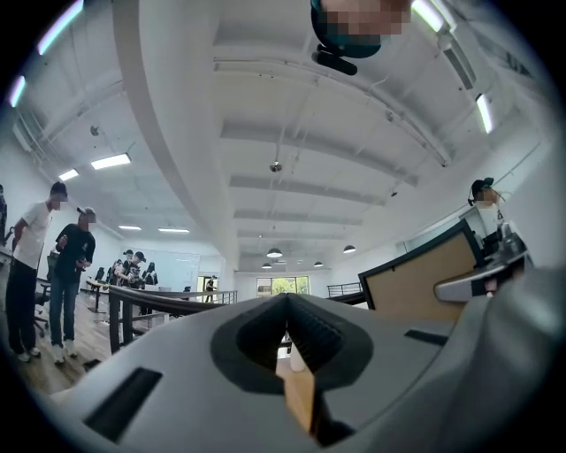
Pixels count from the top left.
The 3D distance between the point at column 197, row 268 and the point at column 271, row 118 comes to 4.8 m.
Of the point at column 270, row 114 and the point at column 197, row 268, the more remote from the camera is the point at column 197, row 268.
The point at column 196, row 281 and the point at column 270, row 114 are 5.1 m apart.
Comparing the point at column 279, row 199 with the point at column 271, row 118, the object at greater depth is the point at column 279, row 199.
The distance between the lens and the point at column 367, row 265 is 4.8 m.
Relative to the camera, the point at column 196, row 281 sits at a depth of 3.9 m.
